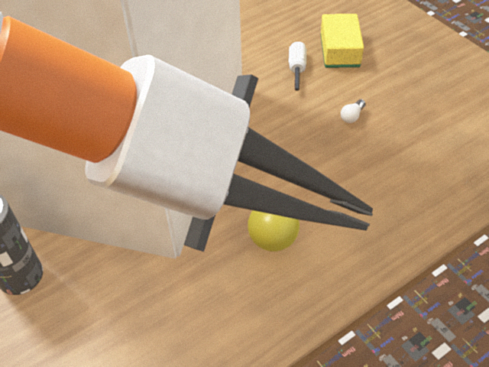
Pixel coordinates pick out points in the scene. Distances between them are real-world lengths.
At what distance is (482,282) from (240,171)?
1.064 metres

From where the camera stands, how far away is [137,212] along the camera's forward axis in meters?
0.652

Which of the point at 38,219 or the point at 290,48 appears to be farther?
the point at 290,48

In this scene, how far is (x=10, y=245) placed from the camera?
618mm

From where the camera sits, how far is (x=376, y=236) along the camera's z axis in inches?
28.53

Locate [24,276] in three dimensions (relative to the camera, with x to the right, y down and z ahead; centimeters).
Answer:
(-24.7, 10.4, 66.1)

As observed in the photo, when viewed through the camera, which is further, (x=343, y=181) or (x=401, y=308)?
(x=401, y=308)

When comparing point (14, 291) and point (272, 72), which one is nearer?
point (14, 291)

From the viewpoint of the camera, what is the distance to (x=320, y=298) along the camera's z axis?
67.3 cm

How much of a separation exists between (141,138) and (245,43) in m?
0.736

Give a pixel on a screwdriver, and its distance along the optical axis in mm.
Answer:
(297,61), 899 mm

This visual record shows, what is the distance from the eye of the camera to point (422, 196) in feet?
2.502

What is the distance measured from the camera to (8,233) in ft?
1.996

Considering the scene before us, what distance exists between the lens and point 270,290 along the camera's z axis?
681 mm

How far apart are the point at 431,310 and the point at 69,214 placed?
44.76 inches

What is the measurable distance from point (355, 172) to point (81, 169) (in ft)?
1.196

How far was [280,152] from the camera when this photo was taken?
1.071 ft

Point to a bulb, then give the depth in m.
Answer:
(352, 111), 0.829 m

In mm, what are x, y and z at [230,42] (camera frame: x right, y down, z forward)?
(-18, -184, 771)
